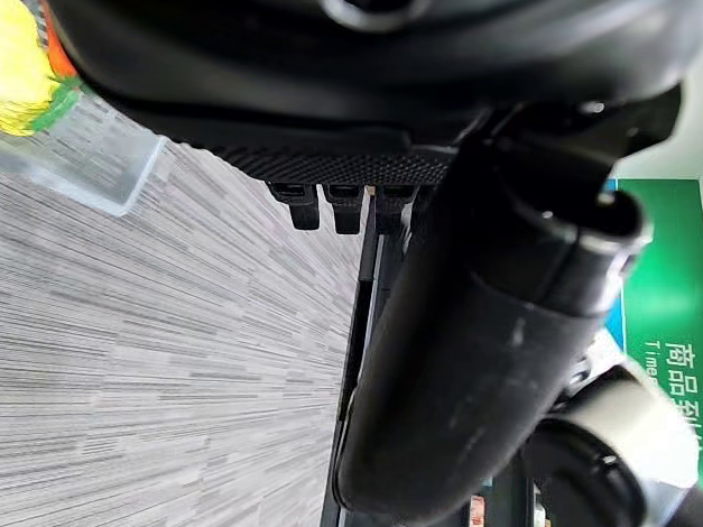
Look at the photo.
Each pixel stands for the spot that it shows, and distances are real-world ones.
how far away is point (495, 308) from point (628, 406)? Best guess: 243mm.
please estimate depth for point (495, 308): I'd estimate 66mm.
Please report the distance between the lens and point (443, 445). I'd say 77mm.
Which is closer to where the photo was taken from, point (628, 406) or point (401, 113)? Point (401, 113).
